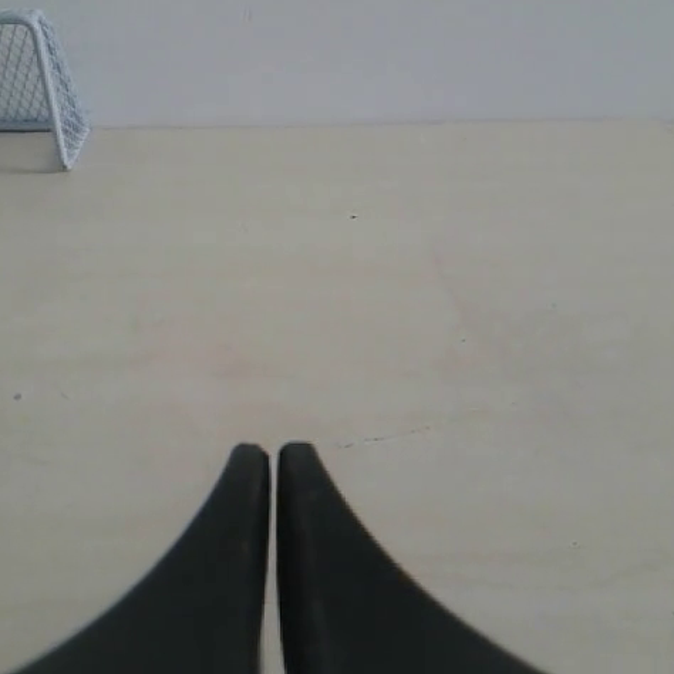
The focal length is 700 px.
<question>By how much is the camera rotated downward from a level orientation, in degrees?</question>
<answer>40</answer>
